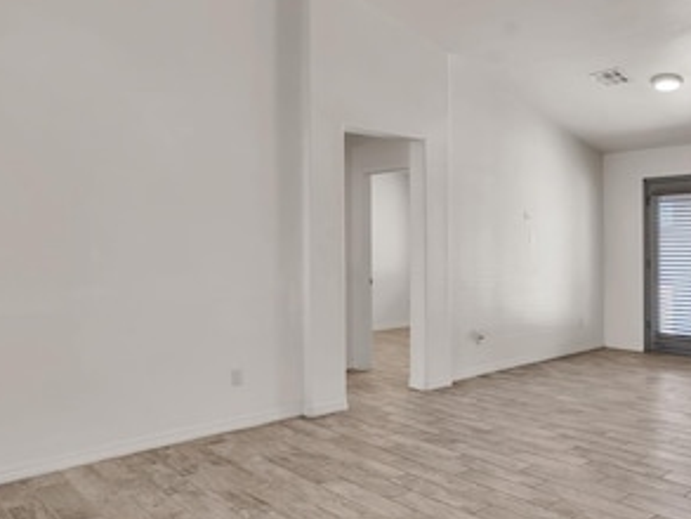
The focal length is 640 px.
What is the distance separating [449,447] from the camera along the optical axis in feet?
13.8

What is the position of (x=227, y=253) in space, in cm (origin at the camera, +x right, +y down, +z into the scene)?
(-82, -4, 477)

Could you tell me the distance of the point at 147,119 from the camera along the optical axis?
4440 millimetres

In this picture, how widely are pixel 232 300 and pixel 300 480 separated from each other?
153 centimetres

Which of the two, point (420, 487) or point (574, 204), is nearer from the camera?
point (420, 487)

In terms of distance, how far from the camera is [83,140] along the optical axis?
4.21 metres

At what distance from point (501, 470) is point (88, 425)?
101 inches

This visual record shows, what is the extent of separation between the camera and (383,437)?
4478 millimetres

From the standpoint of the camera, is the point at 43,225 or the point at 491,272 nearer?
the point at 43,225

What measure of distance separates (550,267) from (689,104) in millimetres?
2253

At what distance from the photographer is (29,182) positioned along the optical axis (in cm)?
402

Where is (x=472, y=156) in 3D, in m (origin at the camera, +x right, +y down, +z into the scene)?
(1.29, -1.02, 6.23)

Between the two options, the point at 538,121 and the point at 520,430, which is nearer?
the point at 520,430

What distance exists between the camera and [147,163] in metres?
4.44

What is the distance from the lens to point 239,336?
4828 mm

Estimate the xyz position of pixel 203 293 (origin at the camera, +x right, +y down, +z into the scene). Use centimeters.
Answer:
(-96, 24, 467)

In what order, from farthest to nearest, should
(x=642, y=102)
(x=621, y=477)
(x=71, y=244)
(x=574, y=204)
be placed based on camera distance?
(x=574, y=204), (x=642, y=102), (x=71, y=244), (x=621, y=477)

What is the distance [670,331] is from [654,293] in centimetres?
49

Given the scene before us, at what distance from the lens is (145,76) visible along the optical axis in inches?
174

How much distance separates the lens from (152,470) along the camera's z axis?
401 cm

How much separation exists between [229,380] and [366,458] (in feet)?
4.17

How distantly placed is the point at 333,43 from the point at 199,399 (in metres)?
2.89

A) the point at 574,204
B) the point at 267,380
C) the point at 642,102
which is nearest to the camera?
the point at 267,380
